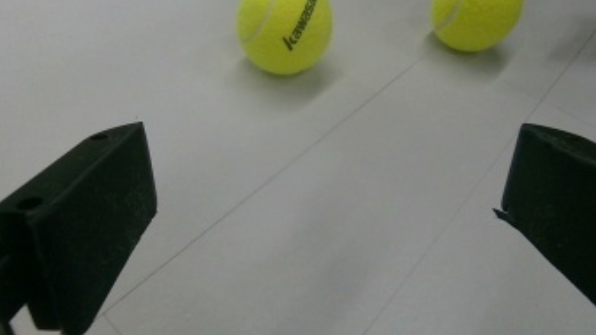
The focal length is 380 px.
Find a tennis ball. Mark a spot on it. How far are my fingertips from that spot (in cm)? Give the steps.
Where the fingertips would meet: at (321, 156), depth ~ 10.8 cm
Tennis ball: at (284, 7), depth ~ 23.4 cm
Forward = object depth - fingertip depth = 23.4 - 10.8 = 12.6 cm
Right of the fingertips ~ -1.7 cm
Down from the fingertips ~ -9.6 cm
Total distance = sqrt(forward**2 + right**2 + down**2) = sqrt(12.6**2 + (-1.7)**2 + (-9.6)**2) = 15.9 cm
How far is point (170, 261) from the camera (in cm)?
18.7
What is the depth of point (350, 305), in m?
0.181
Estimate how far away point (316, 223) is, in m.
0.207
